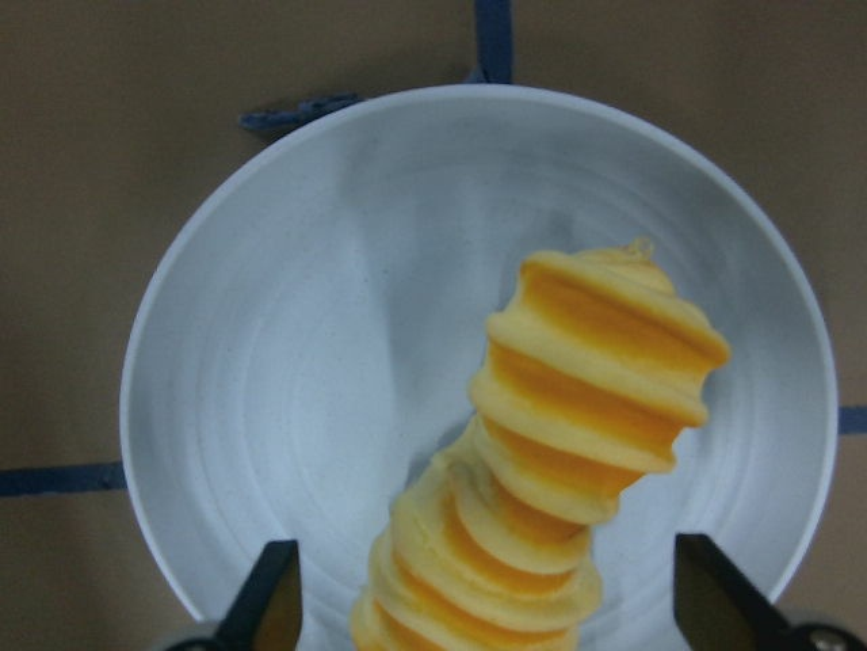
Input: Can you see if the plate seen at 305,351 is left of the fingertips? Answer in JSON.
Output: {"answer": true}
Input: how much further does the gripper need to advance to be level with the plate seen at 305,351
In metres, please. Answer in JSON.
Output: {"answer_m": 0.040}
